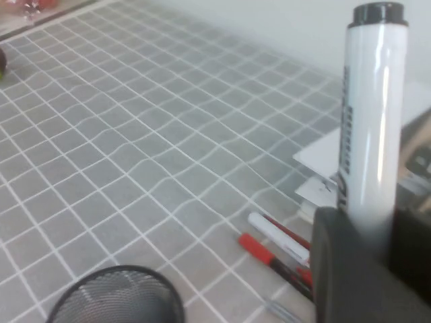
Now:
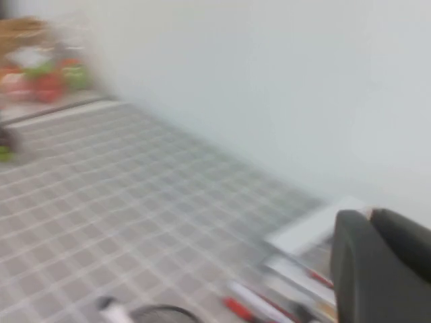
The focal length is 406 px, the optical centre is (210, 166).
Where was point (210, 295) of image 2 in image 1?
[220, 231]
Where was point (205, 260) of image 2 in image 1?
[217, 185]
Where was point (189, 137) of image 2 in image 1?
[208, 28]
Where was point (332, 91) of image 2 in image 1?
out of view
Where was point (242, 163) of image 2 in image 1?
[273, 54]
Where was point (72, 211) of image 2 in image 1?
[61, 136]
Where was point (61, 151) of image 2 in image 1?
[55, 63]
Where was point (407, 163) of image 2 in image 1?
out of view
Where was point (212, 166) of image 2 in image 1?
[234, 62]
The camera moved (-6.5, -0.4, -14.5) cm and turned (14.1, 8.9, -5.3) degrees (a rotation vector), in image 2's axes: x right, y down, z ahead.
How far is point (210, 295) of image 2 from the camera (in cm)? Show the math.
Same point in image 1: (220, 231)
Lens distortion: small
Corrected for the turn = (220, 231) rotated by (-14.1, -8.9, 5.3) degrees = (143, 339)
Shift in x = 143 - 210 = -67 px
Pixels from centre = 143 - 210 = -67 px
Depth = (focal length * move right - pixels from centre * move ahead) / shift = (406 * (-6.5) - (-67) * (-14.5)) / (-67) = (-2639 - 971.5) / (-67) = -3610.5 / (-67) = 53.9 cm
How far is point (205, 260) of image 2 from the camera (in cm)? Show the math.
Same point in image 1: (217, 185)
Lens distortion: small
Corrected for the turn = (217, 185) rotated by (-14.1, -8.9, 5.3) degrees = (146, 287)
Shift in x = 146 - 205 = -59 px
Pixels from centre = 146 - 210 = -64 px
Depth = (focal length * move right - pixels from centre * move ahead) / shift = (406 * (-6.5) - (-64) * (-14.5)) / (-59) = (-2639 - 928) / (-59) = -3567 / (-59) = 60.5 cm
